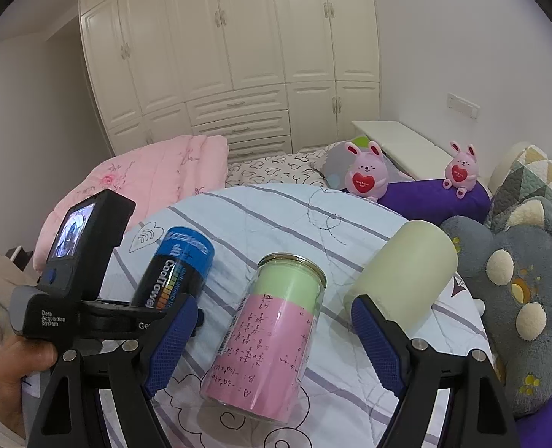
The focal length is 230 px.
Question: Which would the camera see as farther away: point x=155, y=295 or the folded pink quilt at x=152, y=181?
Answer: The folded pink quilt at x=152, y=181.

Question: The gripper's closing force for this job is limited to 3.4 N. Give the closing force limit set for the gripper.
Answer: 3.4 N

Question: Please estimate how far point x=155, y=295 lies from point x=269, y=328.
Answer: ~110 millimetres.

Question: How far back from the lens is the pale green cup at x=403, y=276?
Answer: ~165 millimetres.

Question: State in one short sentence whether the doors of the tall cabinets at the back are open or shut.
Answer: The cabinet doors are shut.

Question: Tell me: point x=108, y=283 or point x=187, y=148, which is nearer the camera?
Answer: Point x=108, y=283.

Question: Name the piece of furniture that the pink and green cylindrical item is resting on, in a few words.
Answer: the table with a striped, patterned top

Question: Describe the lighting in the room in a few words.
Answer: bright, soft, even indoor light

